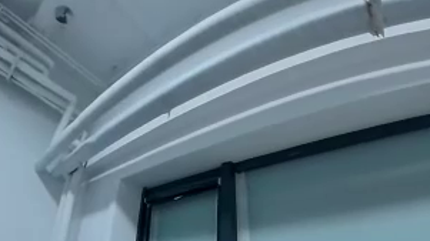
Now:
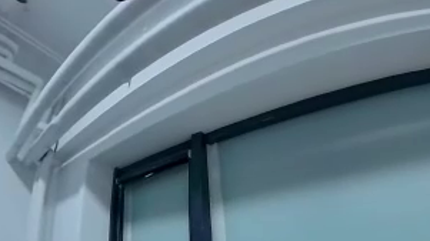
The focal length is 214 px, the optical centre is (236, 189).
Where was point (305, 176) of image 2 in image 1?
[327, 208]
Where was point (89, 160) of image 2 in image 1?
[121, 179]
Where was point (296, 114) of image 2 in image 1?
[320, 151]
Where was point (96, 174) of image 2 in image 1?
[126, 193]
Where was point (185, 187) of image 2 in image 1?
[213, 211]
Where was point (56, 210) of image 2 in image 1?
[82, 223]
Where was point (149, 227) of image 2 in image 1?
out of view
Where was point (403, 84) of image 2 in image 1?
[419, 126]
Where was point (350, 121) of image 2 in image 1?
[370, 160]
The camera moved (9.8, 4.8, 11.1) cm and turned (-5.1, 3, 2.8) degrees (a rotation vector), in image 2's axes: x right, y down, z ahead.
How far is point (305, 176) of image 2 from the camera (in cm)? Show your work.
Same point in image 1: (327, 208)
Lens distortion: small
Corrected for the turn = (327, 208) rotated by (5.1, -3, -2.8) degrees = (314, 185)
Shift in x = 314 - 305 = 9 px, too small to triangulate
Estimated depth ≈ 105.4 cm
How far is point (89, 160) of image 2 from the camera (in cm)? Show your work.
Same point in image 1: (121, 179)
Lens distortion: too large to triangulate
Estimated depth ≈ 149.8 cm
